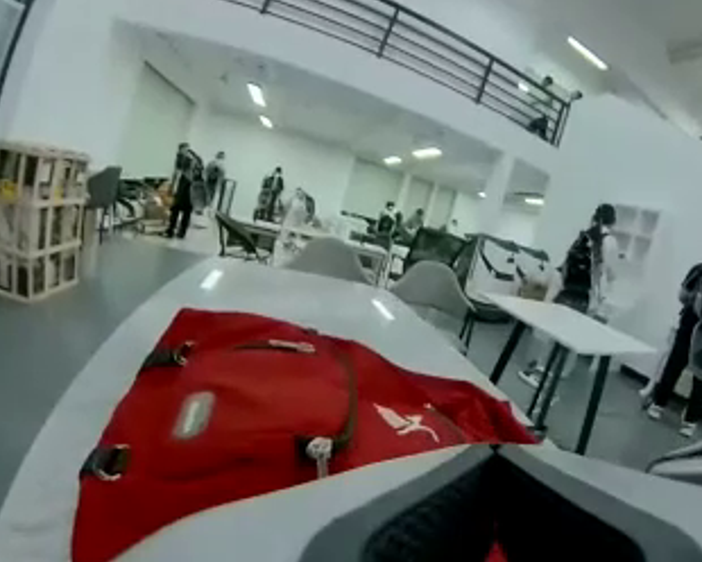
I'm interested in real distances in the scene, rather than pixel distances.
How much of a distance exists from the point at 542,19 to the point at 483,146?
2.503 metres

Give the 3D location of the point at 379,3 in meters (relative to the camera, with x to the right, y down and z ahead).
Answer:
(0.084, -3.534, 3.786)

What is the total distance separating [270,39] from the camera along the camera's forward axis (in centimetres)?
367.9

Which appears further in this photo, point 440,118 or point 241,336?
point 440,118

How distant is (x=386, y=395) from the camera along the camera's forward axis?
0.398 meters

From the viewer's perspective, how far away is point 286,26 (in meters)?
3.656

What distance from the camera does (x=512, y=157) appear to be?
4.347 m

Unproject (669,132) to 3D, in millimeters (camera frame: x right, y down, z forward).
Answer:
(3389, -1772, 2504)

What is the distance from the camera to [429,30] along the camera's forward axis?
3.953 meters

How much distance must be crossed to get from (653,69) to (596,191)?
12.992ft

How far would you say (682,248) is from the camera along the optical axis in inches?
90.53

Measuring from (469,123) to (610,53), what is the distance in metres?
3.351

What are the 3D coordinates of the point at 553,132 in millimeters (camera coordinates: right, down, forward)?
(3043, -2447, 4485)

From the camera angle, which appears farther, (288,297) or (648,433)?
(648,433)

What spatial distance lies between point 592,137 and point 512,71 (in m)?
1.548

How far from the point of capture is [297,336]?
0.387 metres

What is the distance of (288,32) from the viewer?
3.682 meters

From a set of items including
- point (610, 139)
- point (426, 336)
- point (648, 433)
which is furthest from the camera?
point (610, 139)

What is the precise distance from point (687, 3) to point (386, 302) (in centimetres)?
670.0

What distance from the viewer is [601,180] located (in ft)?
11.323

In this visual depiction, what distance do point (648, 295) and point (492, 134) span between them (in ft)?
9.856

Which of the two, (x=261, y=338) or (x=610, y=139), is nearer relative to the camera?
(x=261, y=338)

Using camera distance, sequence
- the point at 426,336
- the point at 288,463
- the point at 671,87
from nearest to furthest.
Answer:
the point at 288,463
the point at 426,336
the point at 671,87
